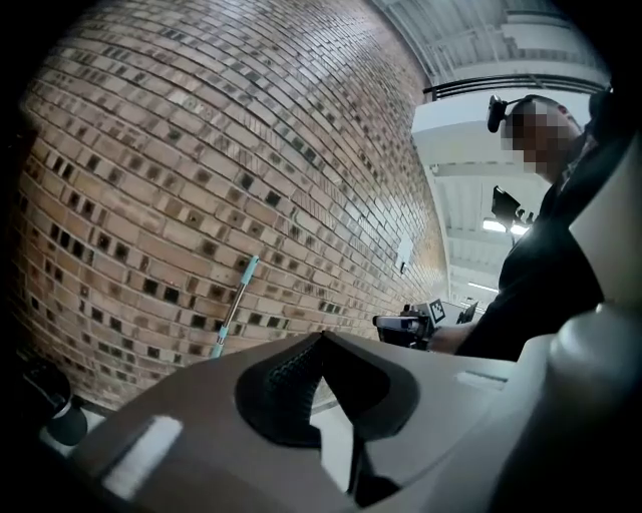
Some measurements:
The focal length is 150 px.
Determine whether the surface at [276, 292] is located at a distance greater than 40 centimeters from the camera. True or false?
true

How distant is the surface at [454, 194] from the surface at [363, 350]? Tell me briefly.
approx 288.8 centimeters

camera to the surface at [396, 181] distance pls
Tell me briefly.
Depth: 97.3 centimeters.

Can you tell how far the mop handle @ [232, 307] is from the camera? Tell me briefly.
The depth is 44.0 centimeters.

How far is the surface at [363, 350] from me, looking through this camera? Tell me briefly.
Maybe 7.5 centimeters.

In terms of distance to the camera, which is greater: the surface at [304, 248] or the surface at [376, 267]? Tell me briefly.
the surface at [376, 267]

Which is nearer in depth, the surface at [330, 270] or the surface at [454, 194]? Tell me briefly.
It looks like the surface at [330, 270] is nearer.

